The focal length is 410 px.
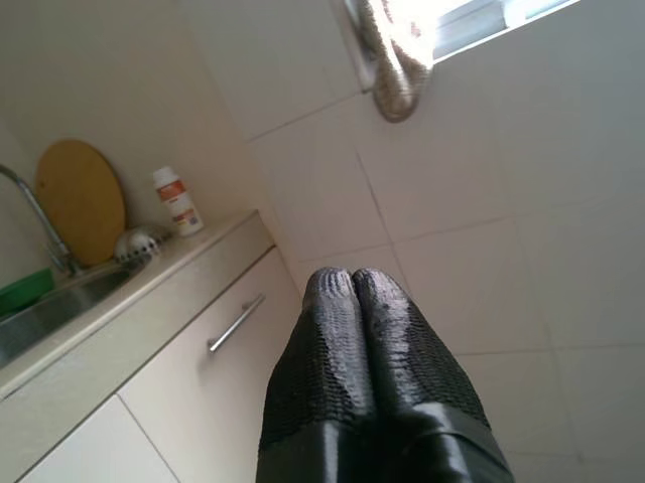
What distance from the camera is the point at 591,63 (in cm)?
48.3

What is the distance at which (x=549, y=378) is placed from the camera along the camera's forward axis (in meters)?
0.697

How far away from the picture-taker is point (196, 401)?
56.3 centimetres

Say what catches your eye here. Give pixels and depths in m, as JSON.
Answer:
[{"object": "round wooden board", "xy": [81, 200], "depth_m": 0.873}, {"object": "strainer", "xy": [138, 246], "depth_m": 0.789}]

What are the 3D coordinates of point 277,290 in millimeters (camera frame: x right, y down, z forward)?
(-79, 90, 761)

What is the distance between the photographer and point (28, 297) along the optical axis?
80.5 cm

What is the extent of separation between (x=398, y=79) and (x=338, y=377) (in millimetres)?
524

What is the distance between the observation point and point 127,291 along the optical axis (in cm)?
54.2

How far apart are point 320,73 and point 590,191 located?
413mm

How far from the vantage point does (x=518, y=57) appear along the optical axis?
19.88 inches

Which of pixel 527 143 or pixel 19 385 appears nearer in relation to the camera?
pixel 19 385

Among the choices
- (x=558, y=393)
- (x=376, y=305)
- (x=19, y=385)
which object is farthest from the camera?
(x=558, y=393)

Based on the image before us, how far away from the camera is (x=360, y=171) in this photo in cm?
64.8

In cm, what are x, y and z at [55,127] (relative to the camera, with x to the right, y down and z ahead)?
(-55.8, -24.5, 85.3)

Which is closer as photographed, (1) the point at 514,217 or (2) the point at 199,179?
(1) the point at 514,217

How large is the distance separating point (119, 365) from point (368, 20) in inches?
21.10

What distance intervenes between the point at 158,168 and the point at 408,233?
50.8 cm

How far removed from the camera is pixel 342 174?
0.663 meters
